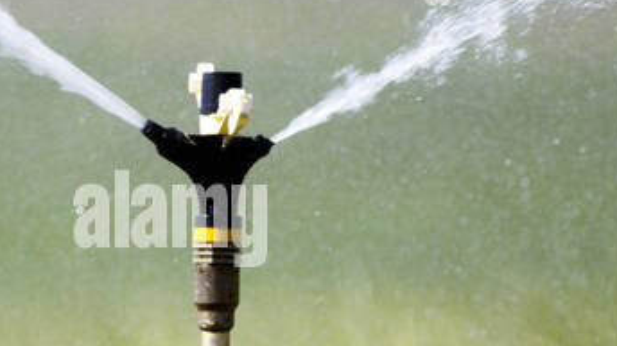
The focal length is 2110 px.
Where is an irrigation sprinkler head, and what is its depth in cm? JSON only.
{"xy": [216, 183], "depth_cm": 131.6}
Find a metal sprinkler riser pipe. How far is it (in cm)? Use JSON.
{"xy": [212, 316], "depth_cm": 130.8}
